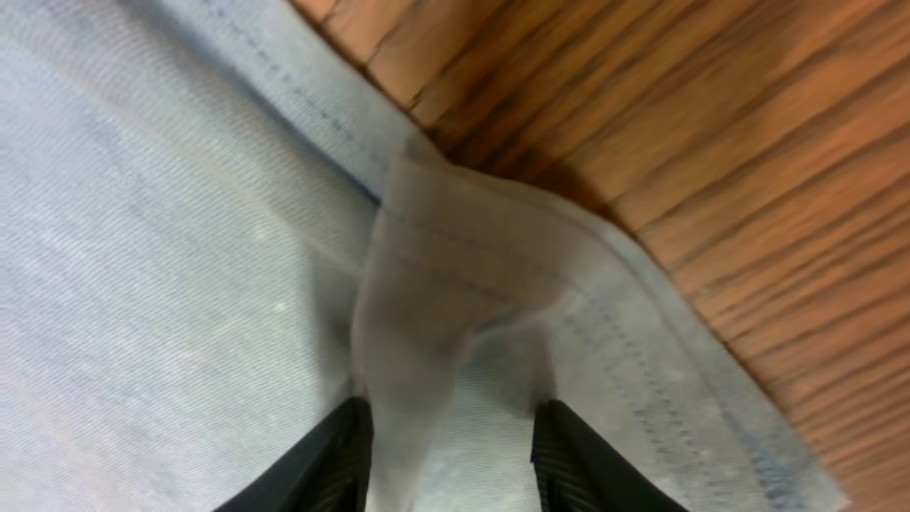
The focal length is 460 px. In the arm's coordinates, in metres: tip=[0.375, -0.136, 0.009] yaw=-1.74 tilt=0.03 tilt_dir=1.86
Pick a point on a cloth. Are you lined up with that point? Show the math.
Cloth: pixel (266, 265)
Going straight down, the gripper lands at: (452, 378)
Offset right in the image ~ -0.039 m
Offset up in the image ~ 0.028 m
Image right, in the arm's axes = (cos(yaw), sin(yaw)) = (cos(-1.74), sin(-1.74)) = (-0.168, -0.986)
Image up, in the arm's axes = (-sin(yaw), cos(yaw)) = (0.986, -0.168)
Move = offset right * image right + offset up * image up = -0.039 * (-0.168, -0.986) + 0.028 * (0.986, -0.168) = (0.034, 0.034) m
New position = tip + move = (0.375, -0.136) + (0.034, 0.034) = (0.409, -0.102) m
Distance to move = sqrt(0.034**2 + 0.034**2) = 0.048 m
Lined up (within 0.02 m)? 0.048 >= 0.02, so no
